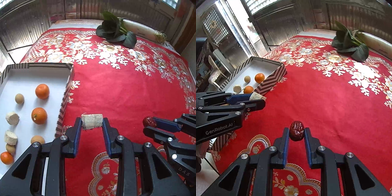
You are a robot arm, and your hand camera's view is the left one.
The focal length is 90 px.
<question>So which is further, the red floral tablecloth at x=122, y=90 or the pale sugarcane chunk at x=91, y=121?</question>
<answer>red floral tablecloth</answer>
<question>Am I right that the leafy green vegetable at x=115, y=32 is closer to the camera than the striped tray at x=64, y=99, or not? (Y/N)</question>
<answer>N.</answer>
<question>Of the spot at x=72, y=106 and the long white radish at x=142, y=31, which one is farther from the camera?</question>
<answer>long white radish at x=142, y=31</answer>
<question>Can you tell if the spot at x=110, y=86 is more than 9.5 cm away from the camera? (Y/N)</question>
<answer>Y.</answer>
<question>Which one is more in the foreground, the spot at x=42, y=56 or the spot at x=84, y=95?</question>
<answer>spot at x=84, y=95</answer>
<question>how far apart the spot at x=127, y=95 and the striped tray at x=64, y=99
(in cm) Roughly is fine. Number only.</question>
<answer>14</answer>
<question>Is the spot at x=127, y=95 farther from the camera than the spot at x=65, y=29, or is it the other way around?</question>
<answer>spot at x=65, y=29</answer>
<question>Give me the depth of the spot at x=102, y=74. (in cm) Roughly is fine. Number only.</question>
<answer>22</answer>
